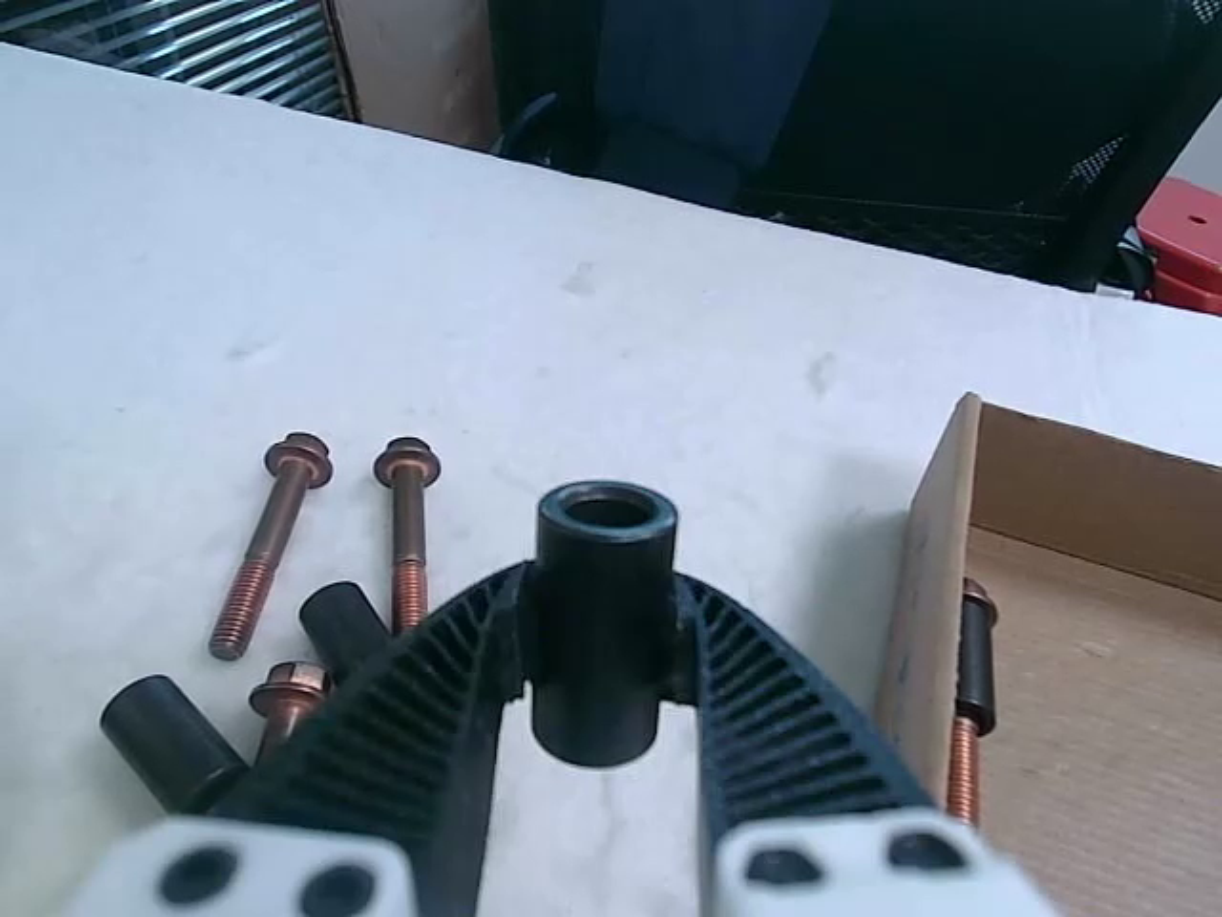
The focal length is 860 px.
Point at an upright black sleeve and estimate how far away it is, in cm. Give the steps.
Pixel: (606, 619)
Edge pixels: (599, 482), (599, 767)
Size in the image = 767 − 482 = 285 px
Real size ≈ 4.2 cm
Depth = focal length × real size / size in the image = 860 × 4.2 / 285 = 12.7 cm
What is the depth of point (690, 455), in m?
0.300
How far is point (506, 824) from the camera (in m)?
0.202
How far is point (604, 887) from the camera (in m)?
0.195
